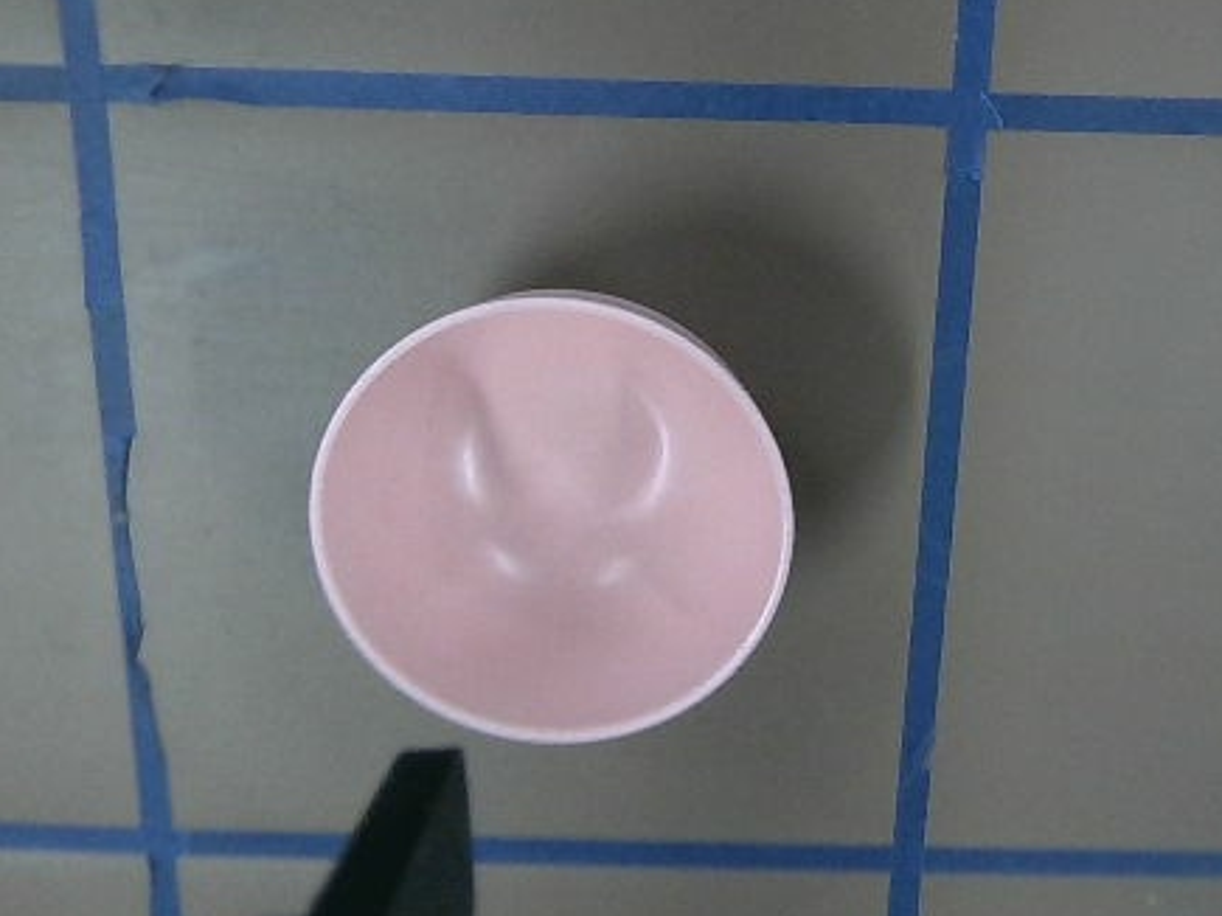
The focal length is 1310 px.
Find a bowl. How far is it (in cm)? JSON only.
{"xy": [552, 501], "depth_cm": 37.5}
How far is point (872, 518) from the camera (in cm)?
38.1
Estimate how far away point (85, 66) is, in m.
0.344
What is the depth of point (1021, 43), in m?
0.344
